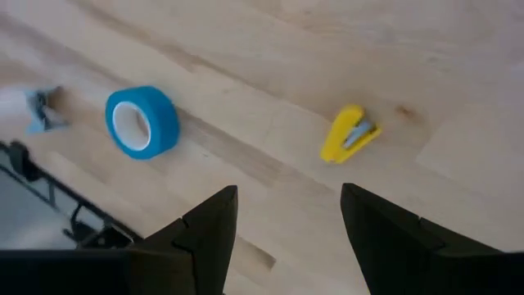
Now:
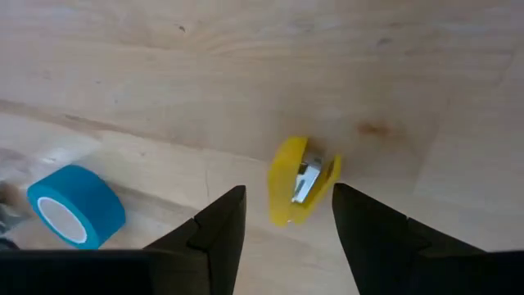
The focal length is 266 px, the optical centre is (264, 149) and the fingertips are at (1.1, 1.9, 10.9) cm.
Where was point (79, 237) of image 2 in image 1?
[138, 144]
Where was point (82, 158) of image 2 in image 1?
[164, 83]
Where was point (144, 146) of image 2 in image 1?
[230, 85]
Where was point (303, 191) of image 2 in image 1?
[350, 140]
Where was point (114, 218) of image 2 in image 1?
[173, 137]
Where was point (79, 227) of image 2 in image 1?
[146, 135]
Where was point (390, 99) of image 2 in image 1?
[422, 95]
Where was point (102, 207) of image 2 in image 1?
[167, 126]
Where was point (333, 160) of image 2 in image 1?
[373, 125]
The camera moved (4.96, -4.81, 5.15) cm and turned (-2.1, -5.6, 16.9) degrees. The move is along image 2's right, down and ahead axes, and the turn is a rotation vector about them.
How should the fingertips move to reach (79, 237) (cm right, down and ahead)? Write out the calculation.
In image 1: (138, 144)
Lens distortion: small
Corrected for the turn = (138, 144) rotated by (2.1, 5.6, -16.9) degrees = (171, 166)
Parallax in x = 171 − 79 = 92 px
Pixels from centre = 171 − 264 = -93 px
Depth = (focal length × move right − pixels from centre × move ahead) ÷ parallax = (266 × 4.96 − (-93) × 5.15) ÷ 92 = (1319.36 − (-478.95)) ÷ 92 = 1798.31 ÷ 92 = 19.5 cm
Right of the camera ≈ -13.8 cm
Down from the camera ≈ 6.6 cm
Offset = (right, down, depth) − fingertips = (-13.8, 6.6, 19.5) − (1.1, 1.9, 10.9) = (-14.9, 4.7, 8.6) cm
Between the fingers? no
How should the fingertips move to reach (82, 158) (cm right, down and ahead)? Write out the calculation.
In image 1: (164, 83)
Lens distortion: small
Corrected for the turn = (164, 83) rotated by (2.1, 5.6, -16.9) degrees = (176, 103)
Parallax in x = 176 − 82 = 94 px
Pixels from centre = 176 − 264 = -88 px
Depth = (focal length × move right − pixels from centre × move ahead) ÷ parallax = (266 × 4.96 − (-88) × 5.15) ÷ 94 = (1319.36 − (-453.2)) ÷ 94 = 1772.56 ÷ 94 = 18.9 cm
Right of the camera ≈ -13.1 cm
Down from the camera ≈ 0.7 cm
Offset = (right, down, depth) − fingertips = (-13.1, 0.7, 18.9) − (1.1, 1.9, 10.9) = (-14.2, -1.2, 8.0) cm
Between the fingers? no
